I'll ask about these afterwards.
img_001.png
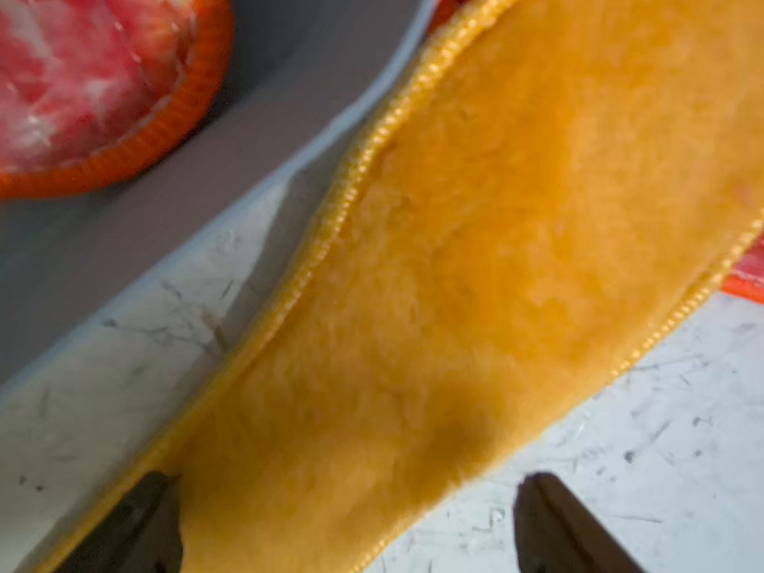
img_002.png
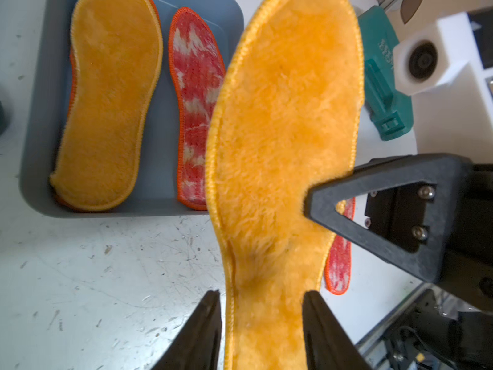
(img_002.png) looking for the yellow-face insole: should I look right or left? left
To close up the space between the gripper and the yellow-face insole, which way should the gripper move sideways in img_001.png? right
